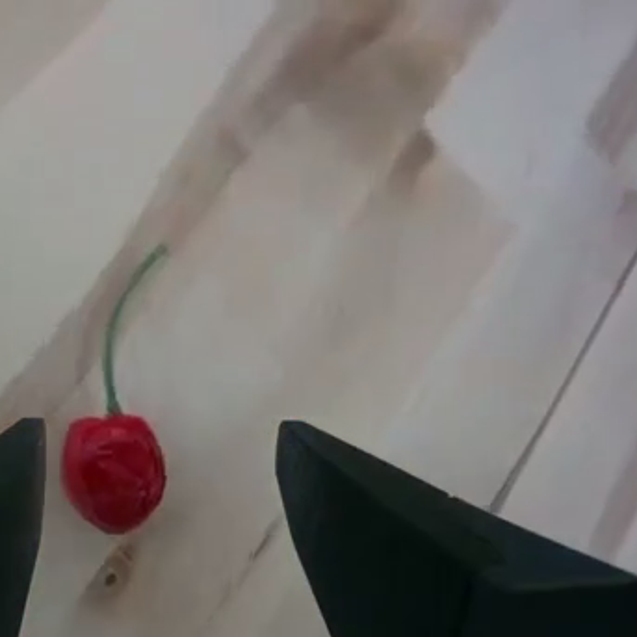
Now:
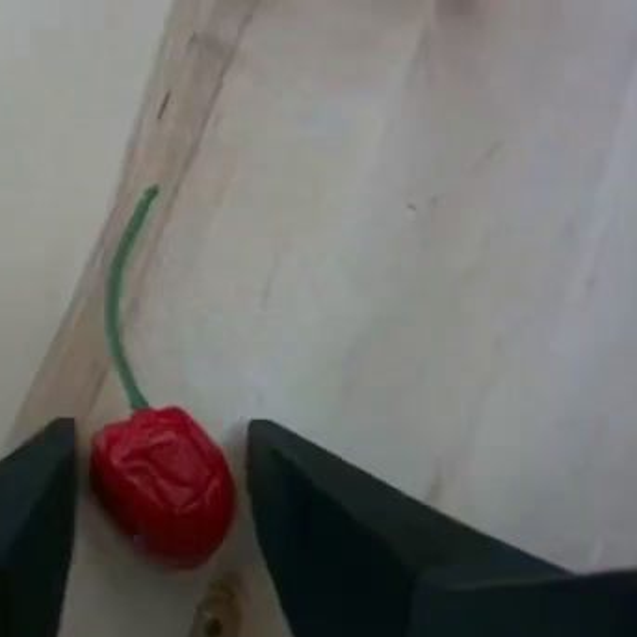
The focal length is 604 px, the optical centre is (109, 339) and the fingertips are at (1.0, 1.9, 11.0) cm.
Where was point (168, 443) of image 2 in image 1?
[128, 443]
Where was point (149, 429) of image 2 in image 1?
[116, 429]
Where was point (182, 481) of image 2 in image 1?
[133, 473]
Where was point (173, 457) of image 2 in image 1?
[130, 454]
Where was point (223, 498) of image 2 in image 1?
[157, 489]
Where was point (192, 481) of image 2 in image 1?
[140, 474]
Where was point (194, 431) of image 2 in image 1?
[148, 437]
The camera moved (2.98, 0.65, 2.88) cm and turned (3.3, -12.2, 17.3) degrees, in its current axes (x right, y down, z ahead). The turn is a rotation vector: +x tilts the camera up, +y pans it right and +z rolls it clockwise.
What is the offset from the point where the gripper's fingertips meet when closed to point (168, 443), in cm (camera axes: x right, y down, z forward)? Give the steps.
Match in image 1: (128, 443)
Lens distortion: small
Corrected for the turn = (128, 443) rotated by (-3.3, 12.2, -17.3) degrees = (296, 452)
Shift in x = 296 − 168 = 128 px
Pixels from centre = 296 − 109 = 187 px
Depth = (focal length × move right − pixels from centre × move ahead) ÷ shift = (604 × 2.98 − 187 × 2.88) ÷ 128 = (1799.92 − 538.56) ÷ 128 = 1261.36 ÷ 128 = 9.9 cm
Right of the camera = (x − centre x) × depth ÷ focal length = (168 − 109) × 9.9 ÷ 604 = 1.0 cm
Down from the camera = (y − centre y) × depth ÷ focal length = (443 − 339) × 9.9 ÷ 604 = 1.7 cm
From the fingertips = (right, down, depth) − fingertips = (1.0, 1.7, 9.9) − (1.0, 1.9, 11.0) = (0.0, -0.2, -1.1) cm
Would the fingertips close on that exact spot? yes
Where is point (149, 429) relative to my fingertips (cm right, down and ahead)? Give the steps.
Match in image 1: (116, 429)
Lens distortion: small
Corrected for the turn = (116, 429) rotated by (-3.3, 12.2, -17.3) degrees = (279, 442)
Shift in x = 279 − 149 = 130 px
Pixels from centre = 279 − 109 = 170 px
Depth = (focal length × move right − pixels from centre × move ahead) ÷ shift = (604 × 2.98 − 170 × 2.88) ÷ 130 = (1799.92 − 489.6) ÷ 130 = 1310.32 ÷ 130 = 10.1 cm
Right of the camera = (x − centre x) × depth ÷ focal length = (149 − 109) × 10.1 ÷ 604 = 0.7 cm
Down from the camera = (y − centre y) × depth ÷ focal length = (429 − 339) × 10.1 ÷ 604 = 1.5 cm
From the fingertips = (right, down, depth) − fingertips = (0.7, 1.5, 10.1) − (1.0, 1.9, 11.0) = (-0.3, -0.4, -0.9) cm
Would the fingertips close on that exact spot? yes
